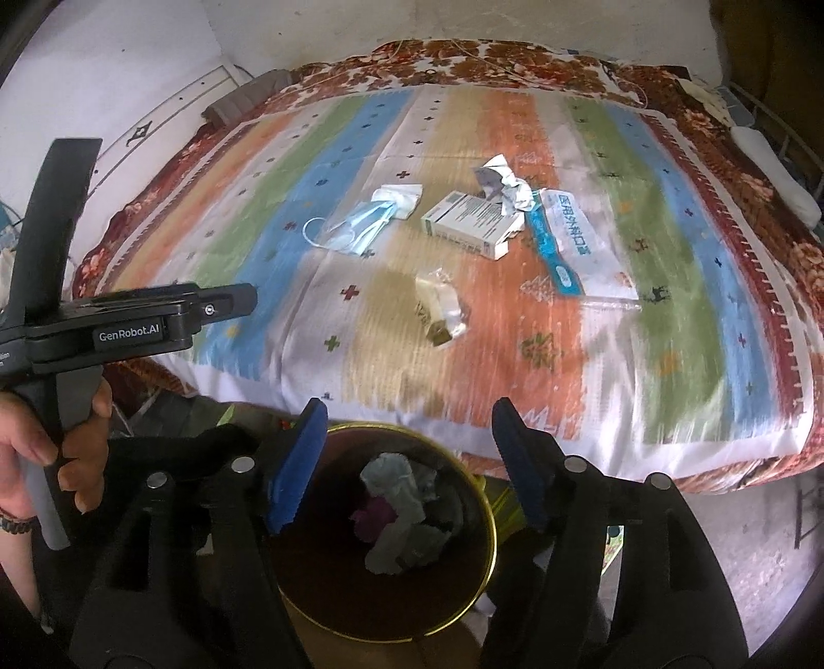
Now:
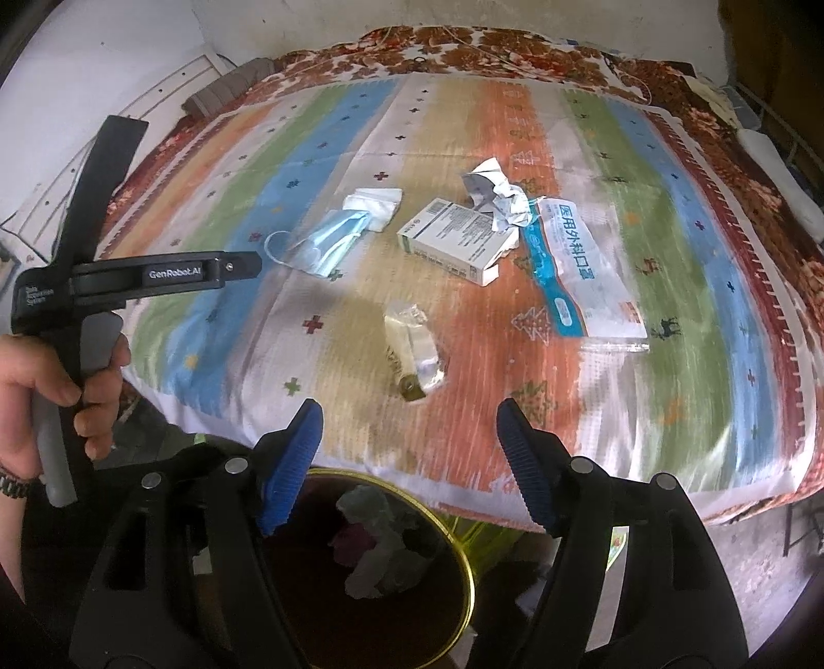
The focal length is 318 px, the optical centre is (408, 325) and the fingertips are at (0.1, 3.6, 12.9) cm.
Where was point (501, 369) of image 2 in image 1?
[513, 324]
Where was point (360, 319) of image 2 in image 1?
[391, 287]
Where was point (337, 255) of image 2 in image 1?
[369, 237]
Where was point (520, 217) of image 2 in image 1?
[525, 204]
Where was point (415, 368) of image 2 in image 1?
[443, 316]
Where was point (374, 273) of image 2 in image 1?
[401, 251]
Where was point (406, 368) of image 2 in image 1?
[434, 317]
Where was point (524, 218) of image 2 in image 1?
[527, 205]
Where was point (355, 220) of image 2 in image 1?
[383, 209]
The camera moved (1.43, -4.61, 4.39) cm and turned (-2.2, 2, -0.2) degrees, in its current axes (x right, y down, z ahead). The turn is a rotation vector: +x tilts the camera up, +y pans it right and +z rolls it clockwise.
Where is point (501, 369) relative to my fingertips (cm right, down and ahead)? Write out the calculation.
Same point in image 1: (513, 324)
Lens distortion: small
Without the rotation = (513, 324) rotated by (2.2, -2, 0.2) degrees = (501, 312)
Shift in y = 312 − 369 = -57 px
Pixels from centre = 312 − 325 = -13 px
Depth = (focal length × move down − pixels from centre × move ahead) ÷ shift = (318 × (-4.61) − (-13) × 4.39) ÷ (-57) = (-1465.98 − (-57.07)) ÷ (-57) = -1408.91 ÷ (-57) = 24.7 cm
Right of the camera ≈ 7.5 cm
Down from the camera ≈ 3.5 cm
From the fingertips = (right, down, depth) − fingertips = (7.5, 3.5, 24.7) − (0.1, 3.6, 12.9) = (7.4, -0.1, 11.8) cm
Is that point where the fingertips would close? no
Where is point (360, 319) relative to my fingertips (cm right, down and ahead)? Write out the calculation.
Same point in image 1: (391, 287)
Lens distortion: small
Without the rotation = (391, 287) rotated by (2.2, -2, 0.2) degrees = (380, 274)
Shift in y = 274 − 319 = -45 px
Pixels from centre = 274 − 325 = -51 px
Depth = (focal length × move down − pixels from centre × move ahead) ÷ shift = (318 × (-4.61) − (-51) × 4.39) ÷ (-45) = (-1465.98 − (-223.89)) ÷ (-45) = -1242.09 ÷ (-45) = 27.6 cm
Right of the camera = (x − centre x) × depth ÷ focal length = (360 − 408) × 27.6 ÷ 318 = -4.2 cm
Down from the camera = (y − centre y) × depth ÷ focal length = (319 − 325) × 27.6 ÷ 318 = -0.5 cm
From the fingertips = (right, down, depth) − fingertips = (-4.2, -0.5, 27.6) − (0.1, 3.6, 12.9) = (-4.3, -4.1, 14.7) cm
Is that point where the fingertips would close? no
